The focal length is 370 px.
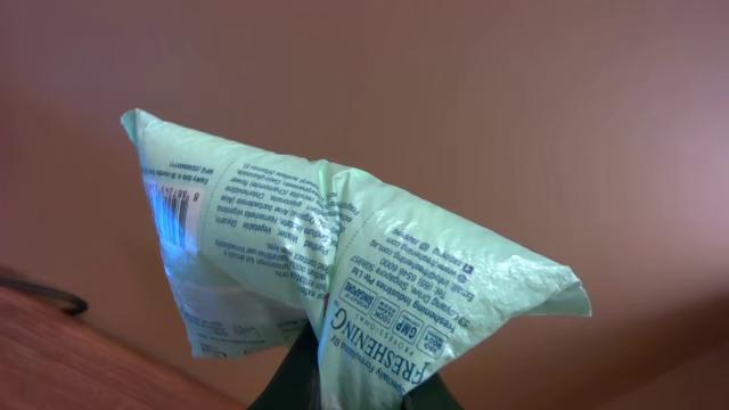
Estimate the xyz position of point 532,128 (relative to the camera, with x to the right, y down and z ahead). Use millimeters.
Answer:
(132, -58, 283)

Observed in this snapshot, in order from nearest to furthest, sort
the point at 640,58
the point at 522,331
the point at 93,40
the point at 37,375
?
the point at 93,40, the point at 37,375, the point at 640,58, the point at 522,331

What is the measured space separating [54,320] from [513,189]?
37.7 centimetres

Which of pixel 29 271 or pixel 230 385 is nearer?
pixel 29 271

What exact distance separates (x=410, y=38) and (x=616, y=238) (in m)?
0.318

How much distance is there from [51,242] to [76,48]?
134 mm

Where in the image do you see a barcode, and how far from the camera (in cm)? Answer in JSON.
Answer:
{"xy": [172, 211], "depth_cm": 8.1}

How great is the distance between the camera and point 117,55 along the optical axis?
7.78 inches

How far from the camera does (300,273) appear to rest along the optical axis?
2.82 inches

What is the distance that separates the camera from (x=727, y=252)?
0.454 metres

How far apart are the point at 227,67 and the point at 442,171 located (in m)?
0.167

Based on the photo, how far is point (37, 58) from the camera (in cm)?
19.1

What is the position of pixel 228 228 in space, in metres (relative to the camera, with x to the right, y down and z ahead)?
(-0.028, 0.005, 0.077)

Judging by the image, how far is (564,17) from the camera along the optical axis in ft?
0.790

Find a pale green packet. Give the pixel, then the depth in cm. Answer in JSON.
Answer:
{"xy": [343, 251], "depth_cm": 7.3}

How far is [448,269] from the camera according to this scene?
0.069 metres

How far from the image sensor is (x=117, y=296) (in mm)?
283

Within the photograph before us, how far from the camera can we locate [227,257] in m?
0.077

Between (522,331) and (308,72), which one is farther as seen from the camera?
(522,331)
